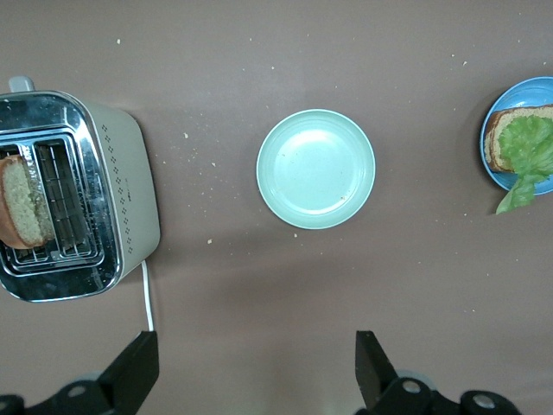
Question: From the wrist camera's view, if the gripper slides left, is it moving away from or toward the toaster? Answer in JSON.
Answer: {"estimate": "toward"}

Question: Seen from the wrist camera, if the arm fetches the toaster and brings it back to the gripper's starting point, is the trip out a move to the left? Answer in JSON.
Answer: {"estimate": "yes"}

